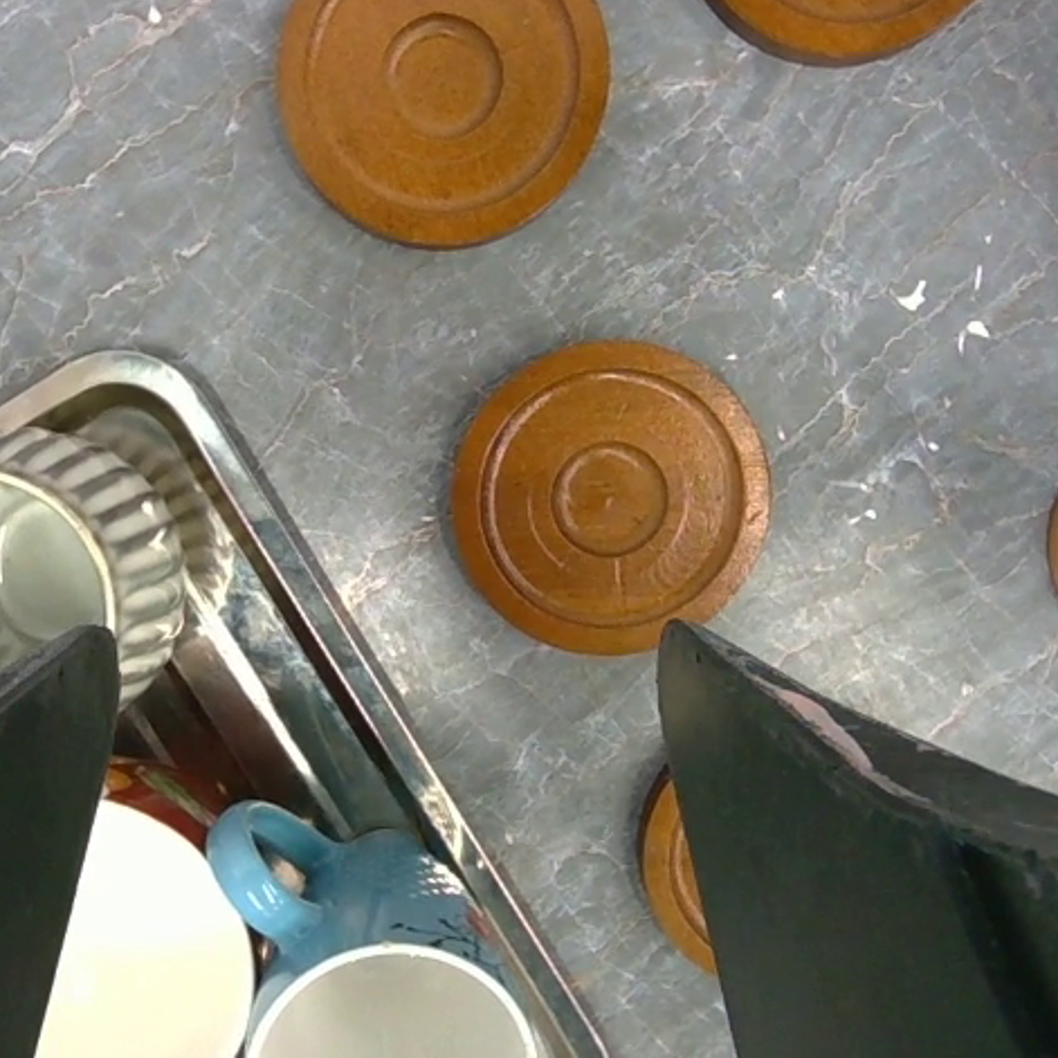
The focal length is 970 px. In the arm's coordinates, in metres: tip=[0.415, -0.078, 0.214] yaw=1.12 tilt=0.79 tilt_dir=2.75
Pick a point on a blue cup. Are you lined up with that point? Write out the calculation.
Blue cup: at (382, 895)
Spot straight below the gripper: (421, 522)
Offset right in the picture ≈ -0.010 m
Offset up in the picture ≈ -0.104 m
Picture right, in the arm's axes = (cos(yaw), sin(yaw)) = (cos(1.12), sin(1.12)) = (0.436, 0.900)
Picture up, in the arm's axes = (-sin(yaw), cos(yaw)) = (-0.900, 0.436)
Move = offset right × picture right + offset up × picture up = -0.010 × (0.436, 0.900) + (-0.104) × (-0.900, 0.436) = (0.089, -0.054) m
New position = tip + move = (0.415, -0.078) + (0.089, -0.054) = (0.504, -0.132) m
Distance to move = √(0.089² + (-0.054)²) = 0.104 m
Lined up (within 0.02 m)? 0.104 ≥ 0.02, so no
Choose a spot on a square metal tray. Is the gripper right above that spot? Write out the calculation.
Square metal tray: at (277, 692)
Spot straight below the gripper: (421, 522)
Offset right in the picture ≈ -0.054 m
Offset up in the picture ≈ -0.064 m
Picture right, in the arm's axes = (cos(yaw), sin(yaw)) = (cos(1.12), sin(1.12)) = (0.436, 0.900)
Picture up, in the arm's axes = (-sin(yaw), cos(yaw)) = (-0.900, 0.436)
Move = offset right × picture right + offset up × picture up = -0.054 × (0.436, 0.900) + (-0.064) × (-0.900, 0.436) = (0.034, -0.077) m
New position = tip + move = (0.415, -0.078) + (0.034, -0.077) = (0.449, -0.155) m
Distance to move = √(0.034² + (-0.077)²) = 0.084 m
Lined up (within 0.02 m)? 0.084 ≥ 0.02, so no
